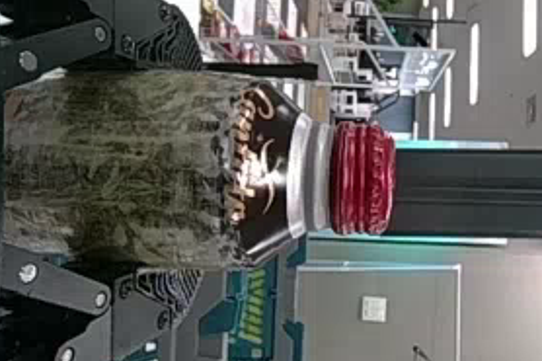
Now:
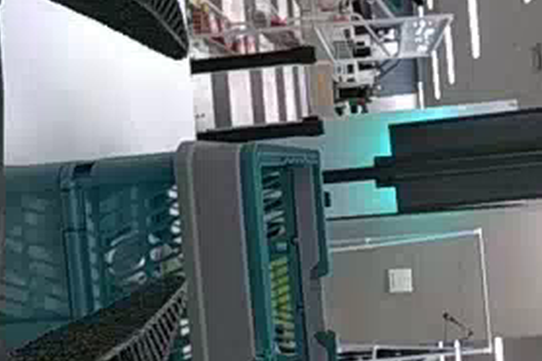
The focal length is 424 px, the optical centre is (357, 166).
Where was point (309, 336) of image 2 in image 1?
[276, 325]
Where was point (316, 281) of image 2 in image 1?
[292, 270]
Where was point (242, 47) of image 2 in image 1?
[247, 57]
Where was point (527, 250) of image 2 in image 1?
[503, 293]
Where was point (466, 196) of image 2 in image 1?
[449, 226]
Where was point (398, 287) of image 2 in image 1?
[371, 316]
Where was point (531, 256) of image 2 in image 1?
[507, 299]
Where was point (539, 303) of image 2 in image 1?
[510, 348]
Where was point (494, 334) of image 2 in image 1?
out of view
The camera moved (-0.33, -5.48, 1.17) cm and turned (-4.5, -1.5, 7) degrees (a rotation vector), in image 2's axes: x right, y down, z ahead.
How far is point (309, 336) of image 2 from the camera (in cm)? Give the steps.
Same point in image 1: (276, 325)
Lens distortion: small
With the camera's turn undone = (276, 325) rotated by (4.5, 1.5, -7) degrees = (307, 295)
Disparity in y = 295 - 336 = -41 px
Pixels from centre = 295 - 166 = 129 px
Depth = (focal length × move down - pixels from centre × move ahead) / disparity = (424 × (-5.48) - 129 × 1.17) / (-41) = (-2323.52 - 150.93) / (-41) = -2474.45 / (-41) = 60.4 cm
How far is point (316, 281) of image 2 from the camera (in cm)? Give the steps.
Same point in image 1: (292, 270)
Lens distortion: small
With the camera's turn undone = (292, 270) rotated by (4.5, 1.5, -7) degrees = (315, 241)
Disparity in y = 241 - 281 = -40 px
Pixels from centre = 241 - 166 = 75 px
Depth = (focal length × move down - pixels from centre × move ahead) / disparity = (424 × (-5.48) - 75 × 1.17) / (-40) = (-2323.52 - 87.75) / (-40) = -2411.27 / (-40) = 60.3 cm
